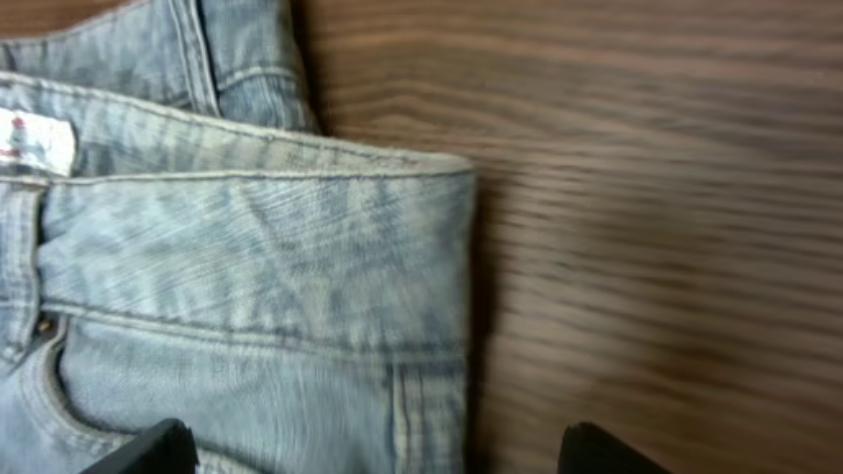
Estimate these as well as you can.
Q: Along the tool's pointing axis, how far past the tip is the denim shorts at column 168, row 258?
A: That'd be 6.0 centimetres.
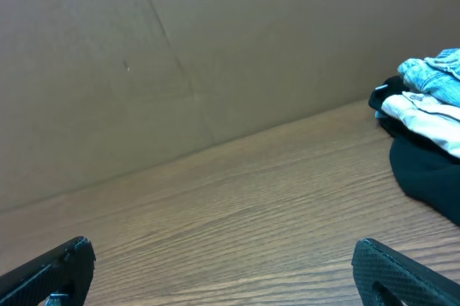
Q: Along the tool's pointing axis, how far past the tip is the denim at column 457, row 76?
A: That'd be 29.5 centimetres.
